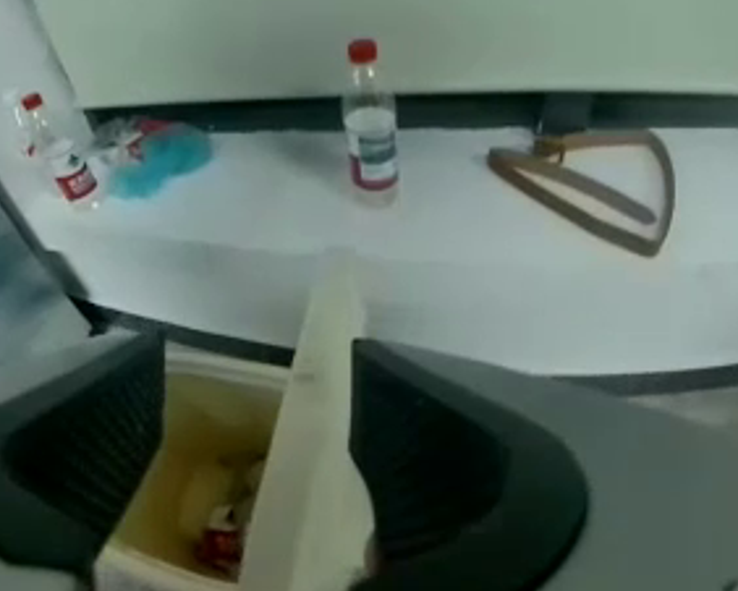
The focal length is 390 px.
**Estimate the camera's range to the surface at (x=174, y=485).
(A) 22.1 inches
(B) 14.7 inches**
A

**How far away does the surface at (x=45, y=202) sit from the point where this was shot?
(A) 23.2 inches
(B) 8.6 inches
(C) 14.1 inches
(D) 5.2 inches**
A

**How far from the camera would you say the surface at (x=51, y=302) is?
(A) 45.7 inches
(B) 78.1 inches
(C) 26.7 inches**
C

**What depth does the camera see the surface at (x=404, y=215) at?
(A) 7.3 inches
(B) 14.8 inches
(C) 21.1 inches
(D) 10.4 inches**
C

